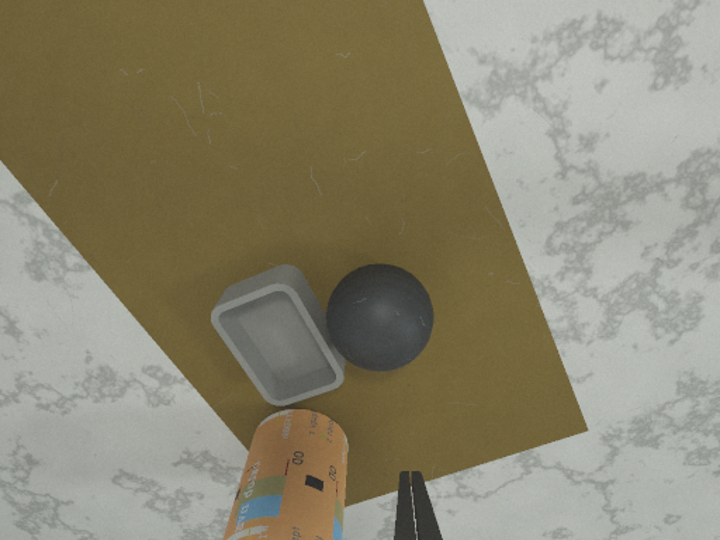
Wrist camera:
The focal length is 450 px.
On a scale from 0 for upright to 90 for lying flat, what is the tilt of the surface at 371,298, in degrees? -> 38 degrees
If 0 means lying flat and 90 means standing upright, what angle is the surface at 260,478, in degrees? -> 90 degrees
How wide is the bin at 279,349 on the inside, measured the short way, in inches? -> 1.7 inches
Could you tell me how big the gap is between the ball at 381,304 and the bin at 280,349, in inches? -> 0.3 inches
